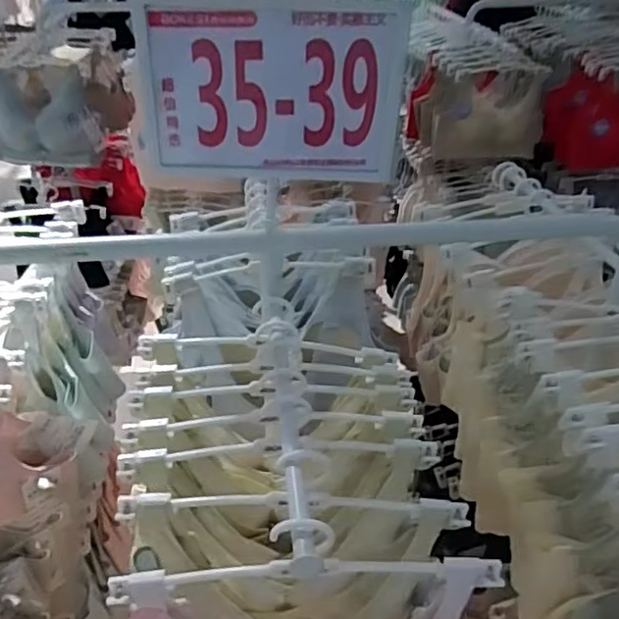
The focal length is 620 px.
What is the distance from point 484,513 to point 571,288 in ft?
1.206

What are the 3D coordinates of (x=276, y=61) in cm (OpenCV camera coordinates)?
(-2.7, -20.1, 50.0)

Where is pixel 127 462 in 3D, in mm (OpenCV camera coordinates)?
(-148, 124, 500)

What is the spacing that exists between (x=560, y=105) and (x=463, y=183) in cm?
36.7

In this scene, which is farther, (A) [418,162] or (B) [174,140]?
(A) [418,162]

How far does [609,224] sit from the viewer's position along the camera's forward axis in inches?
26.00

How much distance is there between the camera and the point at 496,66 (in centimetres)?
164.3

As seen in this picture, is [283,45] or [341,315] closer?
[283,45]

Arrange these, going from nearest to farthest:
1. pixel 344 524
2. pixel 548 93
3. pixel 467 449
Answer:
pixel 344 524, pixel 467 449, pixel 548 93

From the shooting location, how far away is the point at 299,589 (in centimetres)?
54.5

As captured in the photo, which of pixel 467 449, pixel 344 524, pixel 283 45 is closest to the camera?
pixel 283 45

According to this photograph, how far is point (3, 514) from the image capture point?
2.090 ft

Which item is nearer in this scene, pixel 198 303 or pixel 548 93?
pixel 198 303

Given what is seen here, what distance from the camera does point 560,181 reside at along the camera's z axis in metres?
1.848

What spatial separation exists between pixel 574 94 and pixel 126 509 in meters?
1.685

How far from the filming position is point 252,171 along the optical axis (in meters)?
0.557

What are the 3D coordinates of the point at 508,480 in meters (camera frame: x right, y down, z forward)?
(0.204, 0.175, 0.636)

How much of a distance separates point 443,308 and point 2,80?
4.292 feet

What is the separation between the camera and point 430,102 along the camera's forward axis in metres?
1.710

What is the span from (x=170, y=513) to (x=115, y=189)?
1.432 metres

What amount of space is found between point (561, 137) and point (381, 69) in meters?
1.488

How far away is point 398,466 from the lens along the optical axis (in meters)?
0.539

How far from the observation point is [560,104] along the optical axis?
1772 mm
